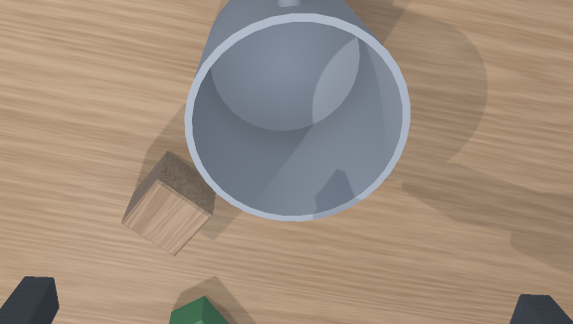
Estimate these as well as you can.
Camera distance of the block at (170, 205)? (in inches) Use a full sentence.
From where the picture was taken, the block at (170, 205) is about 11.1 in away.

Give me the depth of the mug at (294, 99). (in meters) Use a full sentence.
From the viewpoint of this photo, the mug at (294, 99) is 0.294 m away.

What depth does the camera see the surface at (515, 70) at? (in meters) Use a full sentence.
The depth of the surface at (515, 70) is 0.298 m.

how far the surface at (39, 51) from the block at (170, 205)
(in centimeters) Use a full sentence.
A string stretched from the surface at (39, 51) to the block at (170, 205) would measure 11.5 cm.

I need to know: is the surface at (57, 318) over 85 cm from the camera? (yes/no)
no

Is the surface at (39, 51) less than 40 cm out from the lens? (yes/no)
yes

